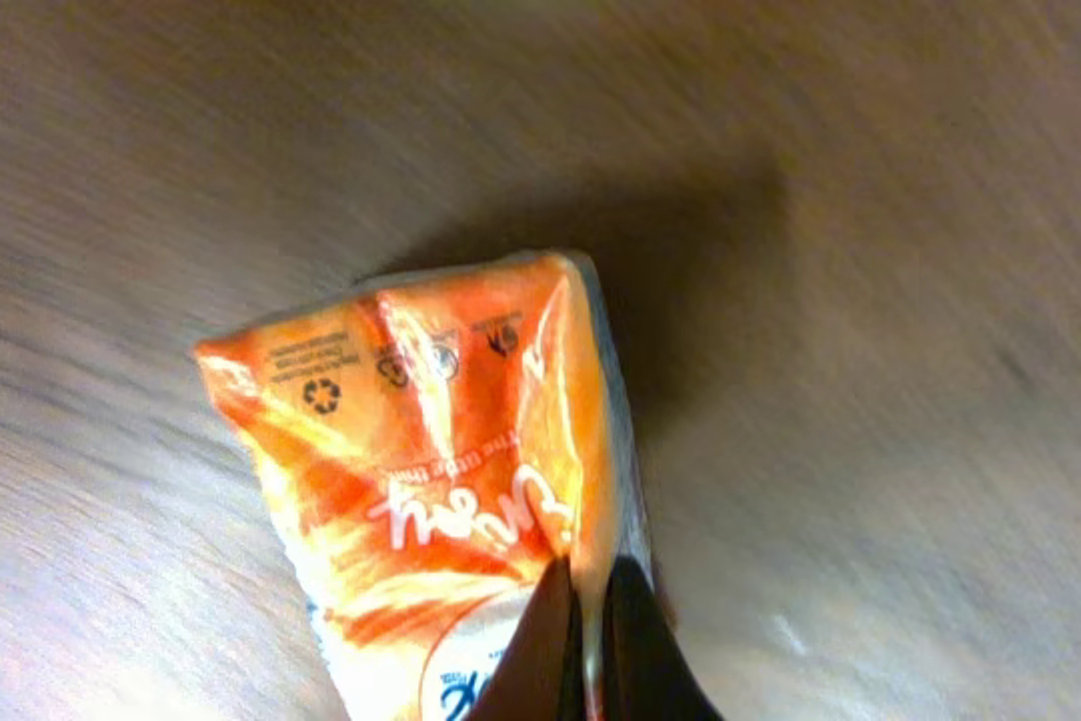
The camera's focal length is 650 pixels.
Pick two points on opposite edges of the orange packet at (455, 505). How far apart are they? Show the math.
Physical span ≈ 5.2 cm
Opposite edges: (286, 547), (632, 462)
Apparent span = √((632 - 286)² + (547 - 462)²) = 356 px
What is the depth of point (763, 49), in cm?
8.2
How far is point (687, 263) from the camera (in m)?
0.092
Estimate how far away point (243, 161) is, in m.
0.105
